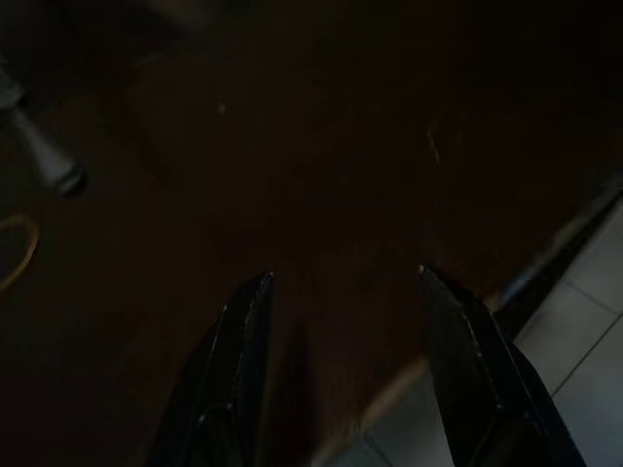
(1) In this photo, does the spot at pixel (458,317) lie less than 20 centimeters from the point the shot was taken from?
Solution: Yes
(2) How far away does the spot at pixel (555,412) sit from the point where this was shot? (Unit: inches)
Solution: It's 2.6 inches away.
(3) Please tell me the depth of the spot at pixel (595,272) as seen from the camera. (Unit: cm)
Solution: Around 86.8 centimeters.
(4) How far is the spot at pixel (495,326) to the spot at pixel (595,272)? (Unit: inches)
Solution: Close to 38.7 inches.
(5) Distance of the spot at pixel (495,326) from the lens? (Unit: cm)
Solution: It's roughly 7.9 centimeters from the lens.
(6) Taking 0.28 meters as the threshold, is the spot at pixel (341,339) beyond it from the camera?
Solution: No
